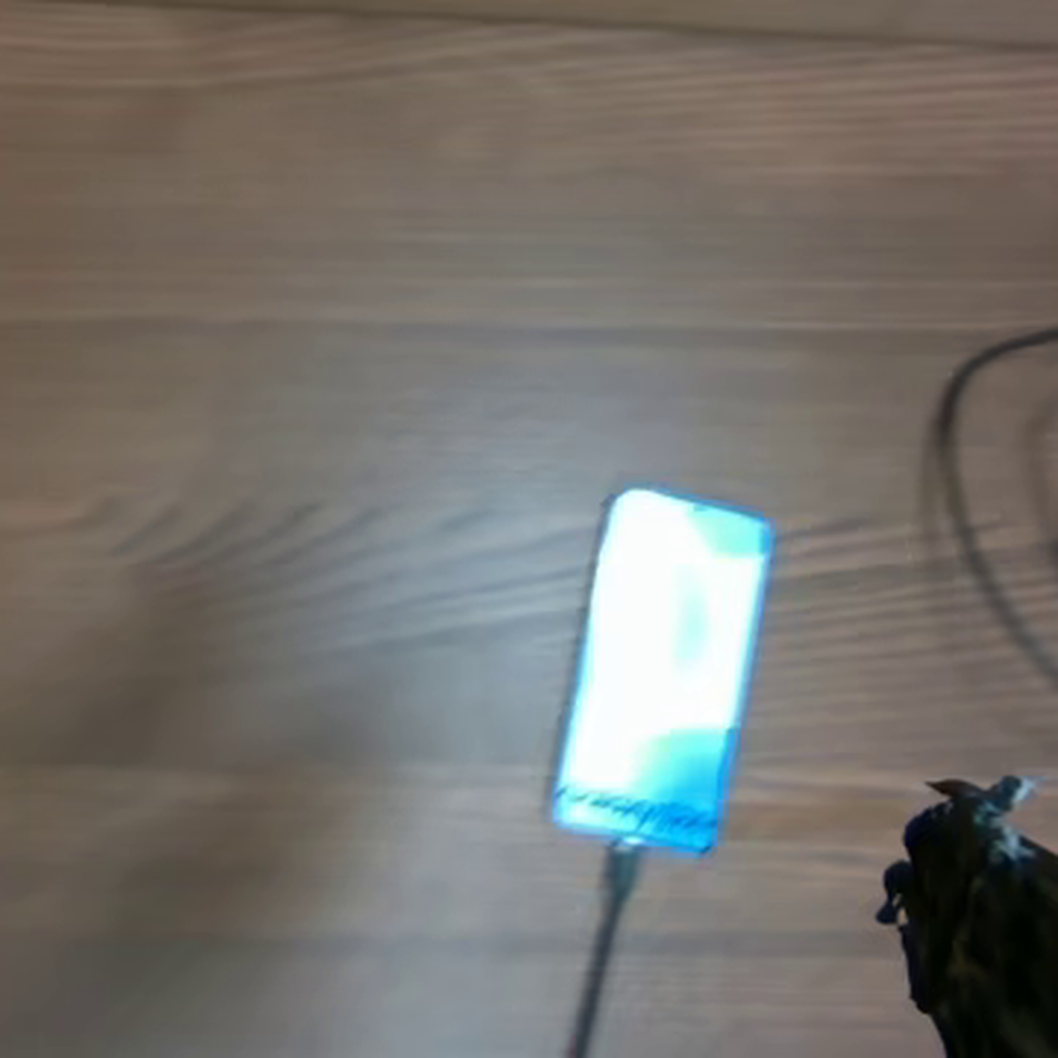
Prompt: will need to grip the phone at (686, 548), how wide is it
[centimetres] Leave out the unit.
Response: 7.8

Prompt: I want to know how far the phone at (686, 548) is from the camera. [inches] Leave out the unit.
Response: 17.5

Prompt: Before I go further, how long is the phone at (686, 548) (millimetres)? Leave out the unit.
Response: 158

